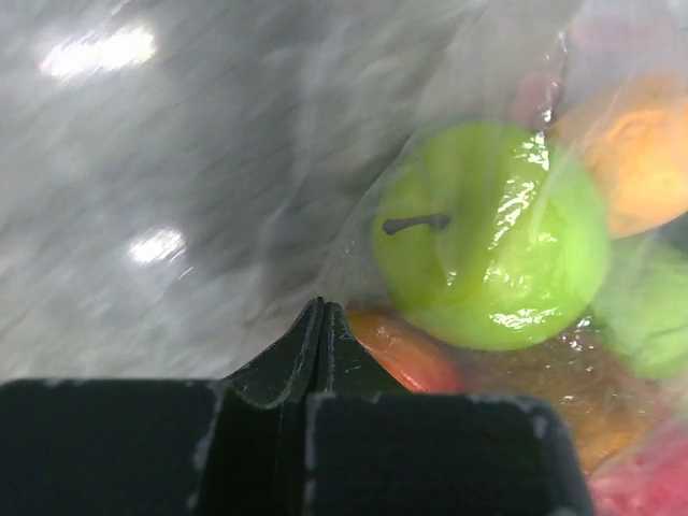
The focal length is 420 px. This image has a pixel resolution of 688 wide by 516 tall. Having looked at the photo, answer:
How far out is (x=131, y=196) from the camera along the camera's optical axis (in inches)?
5.91

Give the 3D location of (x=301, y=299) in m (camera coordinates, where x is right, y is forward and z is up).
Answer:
(-0.018, 0.189, -0.017)

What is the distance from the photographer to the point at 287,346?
0.329ft

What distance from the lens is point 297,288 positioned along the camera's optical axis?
0.609 feet

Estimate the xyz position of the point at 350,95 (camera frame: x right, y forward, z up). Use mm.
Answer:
(3, 157, 62)

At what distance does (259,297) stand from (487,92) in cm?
12.8

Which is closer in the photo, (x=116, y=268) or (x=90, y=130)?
(x=90, y=130)

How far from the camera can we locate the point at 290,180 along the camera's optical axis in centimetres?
16.4

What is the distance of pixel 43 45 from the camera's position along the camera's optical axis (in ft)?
0.41

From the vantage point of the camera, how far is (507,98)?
0.17m

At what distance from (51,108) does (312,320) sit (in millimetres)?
107

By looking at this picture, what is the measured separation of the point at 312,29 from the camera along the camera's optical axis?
144mm

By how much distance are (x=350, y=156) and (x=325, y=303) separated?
0.06m

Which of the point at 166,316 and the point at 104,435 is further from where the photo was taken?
the point at 166,316

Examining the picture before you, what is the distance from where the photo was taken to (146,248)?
0.16 meters

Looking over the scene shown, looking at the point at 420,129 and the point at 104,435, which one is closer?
the point at 104,435

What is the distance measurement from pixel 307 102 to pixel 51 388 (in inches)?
5.44
